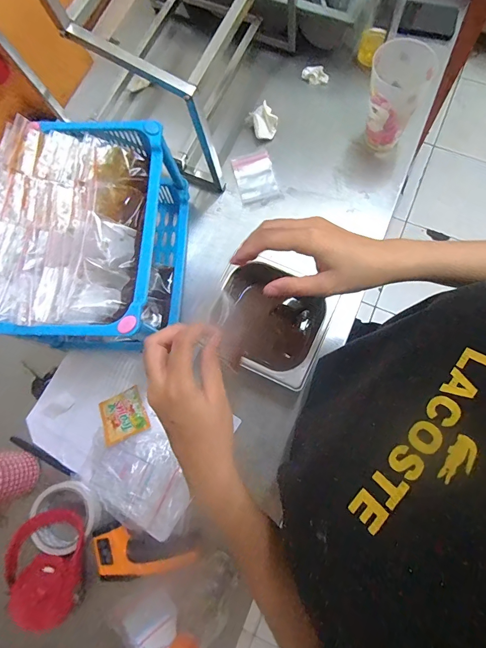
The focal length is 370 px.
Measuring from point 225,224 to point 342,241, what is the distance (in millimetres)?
401

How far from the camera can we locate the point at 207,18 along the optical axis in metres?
0.772

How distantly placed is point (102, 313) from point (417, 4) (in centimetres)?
91.1

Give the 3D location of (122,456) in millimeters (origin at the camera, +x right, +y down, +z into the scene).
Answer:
(-183, 204, 599)

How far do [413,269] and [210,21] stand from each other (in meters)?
0.792

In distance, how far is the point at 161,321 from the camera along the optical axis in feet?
2.116

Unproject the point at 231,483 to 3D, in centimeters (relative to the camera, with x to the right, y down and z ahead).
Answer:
(-0.7, 13.2, 31.4)

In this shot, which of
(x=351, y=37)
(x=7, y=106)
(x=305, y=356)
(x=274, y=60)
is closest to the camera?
(x=305, y=356)

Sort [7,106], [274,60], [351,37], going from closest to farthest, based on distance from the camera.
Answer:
[351,37] < [274,60] < [7,106]

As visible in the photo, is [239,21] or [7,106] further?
[7,106]

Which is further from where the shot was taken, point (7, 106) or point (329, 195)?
point (7, 106)

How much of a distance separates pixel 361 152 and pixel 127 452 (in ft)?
2.225

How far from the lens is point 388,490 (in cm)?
22.3

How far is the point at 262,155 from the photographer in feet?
2.303

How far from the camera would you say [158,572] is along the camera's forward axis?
0.557m

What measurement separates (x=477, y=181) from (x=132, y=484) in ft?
5.994

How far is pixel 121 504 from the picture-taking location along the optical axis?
0.577 meters

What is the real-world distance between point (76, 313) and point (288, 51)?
677mm

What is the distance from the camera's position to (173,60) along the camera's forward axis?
87.1 centimetres

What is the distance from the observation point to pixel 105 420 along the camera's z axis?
0.614 m

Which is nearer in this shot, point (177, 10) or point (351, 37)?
point (351, 37)

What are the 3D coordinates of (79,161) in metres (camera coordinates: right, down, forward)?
(-0.230, -0.234, 0.536)

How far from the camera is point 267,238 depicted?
0.326 m
